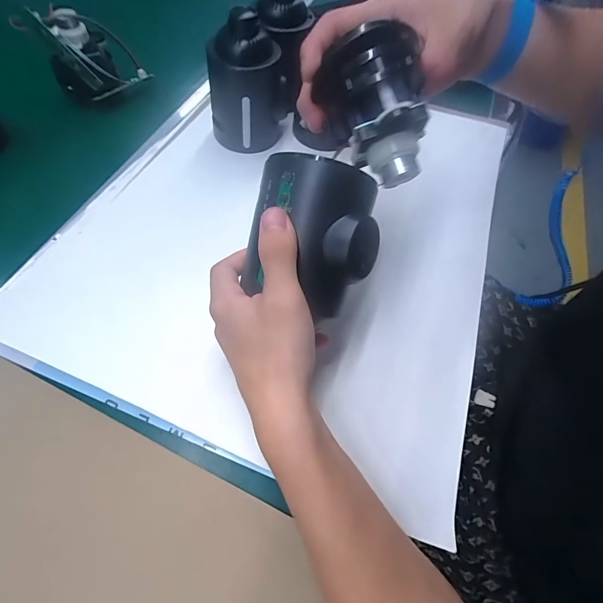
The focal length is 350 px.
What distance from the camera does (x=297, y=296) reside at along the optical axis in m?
0.186

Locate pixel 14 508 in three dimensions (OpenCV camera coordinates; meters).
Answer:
(-0.388, 0.280, 0.457)

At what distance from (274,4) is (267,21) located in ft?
0.058

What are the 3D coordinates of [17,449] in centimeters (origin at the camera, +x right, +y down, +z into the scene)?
(-40.6, 21.2, 48.6)

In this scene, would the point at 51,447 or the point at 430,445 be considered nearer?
the point at 430,445

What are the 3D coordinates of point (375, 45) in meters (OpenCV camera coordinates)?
(0.040, -0.138, 0.189)

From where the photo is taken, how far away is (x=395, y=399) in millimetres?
283

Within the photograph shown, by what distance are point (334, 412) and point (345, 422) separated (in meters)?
0.011

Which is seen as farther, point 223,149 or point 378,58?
point 223,149

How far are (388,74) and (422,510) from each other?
0.886ft

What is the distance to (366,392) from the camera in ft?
0.924

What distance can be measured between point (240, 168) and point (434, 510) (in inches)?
15.12

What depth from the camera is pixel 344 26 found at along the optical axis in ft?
0.693

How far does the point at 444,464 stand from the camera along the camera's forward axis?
25.3 centimetres

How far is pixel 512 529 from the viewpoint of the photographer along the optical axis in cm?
32.0

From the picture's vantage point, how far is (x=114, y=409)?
0.253 m

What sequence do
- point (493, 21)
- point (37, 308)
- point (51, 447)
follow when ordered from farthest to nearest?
point (51, 447), point (37, 308), point (493, 21)

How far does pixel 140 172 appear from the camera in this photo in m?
0.380

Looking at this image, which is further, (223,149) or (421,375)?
(223,149)

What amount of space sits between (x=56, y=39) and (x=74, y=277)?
26.0 cm

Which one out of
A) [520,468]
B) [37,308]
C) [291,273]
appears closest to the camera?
[291,273]

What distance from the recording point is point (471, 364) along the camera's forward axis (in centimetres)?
29.6

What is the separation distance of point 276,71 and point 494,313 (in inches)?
13.92
